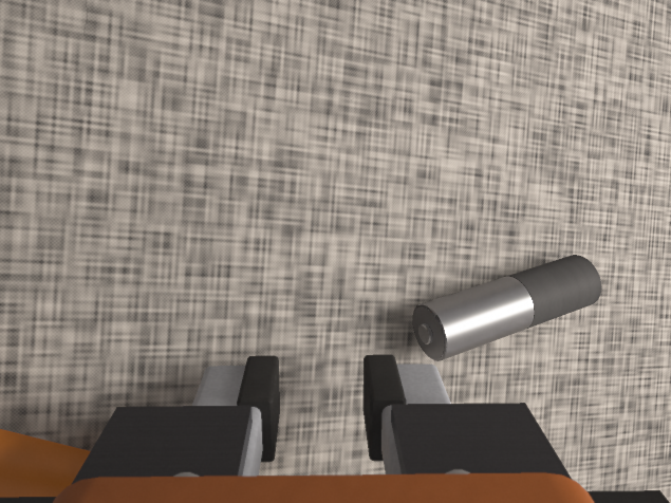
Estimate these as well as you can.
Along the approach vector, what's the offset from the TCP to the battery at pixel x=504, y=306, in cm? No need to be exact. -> ~2 centimeters
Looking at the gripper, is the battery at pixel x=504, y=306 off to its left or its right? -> right
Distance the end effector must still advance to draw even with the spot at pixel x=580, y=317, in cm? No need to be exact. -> ~5 centimeters
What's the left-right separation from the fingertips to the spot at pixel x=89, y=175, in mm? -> 46 millimeters left
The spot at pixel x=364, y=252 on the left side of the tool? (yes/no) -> no
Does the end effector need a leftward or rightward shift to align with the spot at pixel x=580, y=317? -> right
